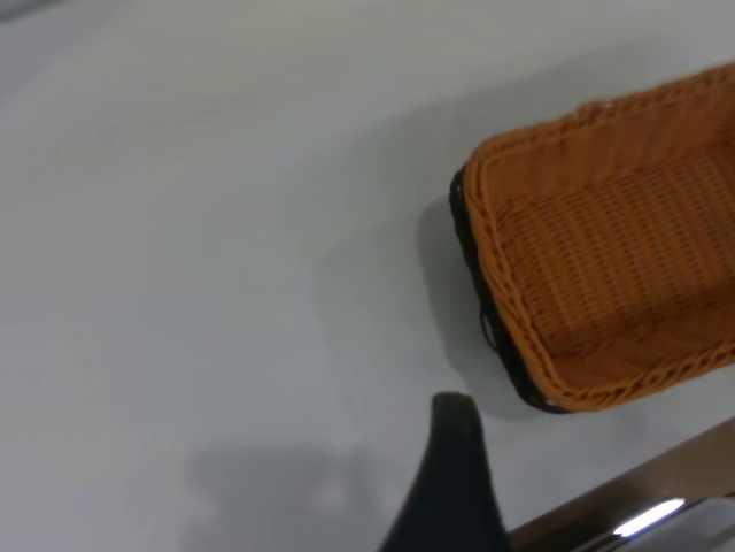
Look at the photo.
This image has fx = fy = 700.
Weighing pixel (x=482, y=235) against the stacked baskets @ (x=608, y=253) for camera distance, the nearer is pixel (x=482, y=235).
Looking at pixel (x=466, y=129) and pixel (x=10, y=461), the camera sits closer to pixel (x=10, y=461).
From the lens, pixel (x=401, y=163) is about 642 mm away.
